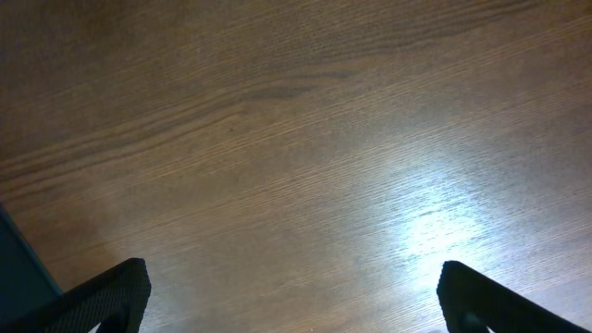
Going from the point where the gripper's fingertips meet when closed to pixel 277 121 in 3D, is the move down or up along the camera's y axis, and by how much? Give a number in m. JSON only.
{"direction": "up", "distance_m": 0.074}

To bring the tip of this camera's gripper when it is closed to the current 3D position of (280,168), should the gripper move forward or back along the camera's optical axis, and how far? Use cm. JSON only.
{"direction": "forward", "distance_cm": 18.6}

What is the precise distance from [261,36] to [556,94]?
0.276 m

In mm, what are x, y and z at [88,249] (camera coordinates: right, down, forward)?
(-201, 82, 292)

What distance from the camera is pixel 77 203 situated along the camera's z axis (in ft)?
0.920

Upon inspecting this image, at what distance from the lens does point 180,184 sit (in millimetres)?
280

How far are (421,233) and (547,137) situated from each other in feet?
0.493

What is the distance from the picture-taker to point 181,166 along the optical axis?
10.88 inches

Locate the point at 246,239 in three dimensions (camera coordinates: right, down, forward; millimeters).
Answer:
(-46, 73, 297)

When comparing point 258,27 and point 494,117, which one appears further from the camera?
point 494,117

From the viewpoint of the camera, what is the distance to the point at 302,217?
29.4 centimetres

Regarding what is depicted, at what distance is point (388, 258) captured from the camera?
12.18 inches

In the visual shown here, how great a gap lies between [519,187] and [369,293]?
0.186 meters

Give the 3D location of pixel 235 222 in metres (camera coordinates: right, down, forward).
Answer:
(-0.056, 0.055, 0.292)

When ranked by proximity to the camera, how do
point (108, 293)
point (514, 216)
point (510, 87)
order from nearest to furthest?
point (108, 293)
point (510, 87)
point (514, 216)

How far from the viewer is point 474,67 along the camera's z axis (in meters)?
0.266

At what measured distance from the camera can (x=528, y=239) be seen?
0.312m

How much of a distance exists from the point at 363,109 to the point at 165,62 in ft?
0.583

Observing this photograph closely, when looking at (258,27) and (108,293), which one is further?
(258,27)

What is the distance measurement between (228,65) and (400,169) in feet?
0.605

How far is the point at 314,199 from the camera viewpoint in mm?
290

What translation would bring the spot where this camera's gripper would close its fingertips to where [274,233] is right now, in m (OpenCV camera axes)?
(-0.019, 0.032, 0.202)

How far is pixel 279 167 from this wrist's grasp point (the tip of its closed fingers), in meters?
0.189

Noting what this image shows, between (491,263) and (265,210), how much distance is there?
0.247 m

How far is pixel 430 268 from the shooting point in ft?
1.033

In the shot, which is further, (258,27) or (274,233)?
(274,233)

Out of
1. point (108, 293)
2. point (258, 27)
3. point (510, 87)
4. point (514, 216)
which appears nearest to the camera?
point (108, 293)
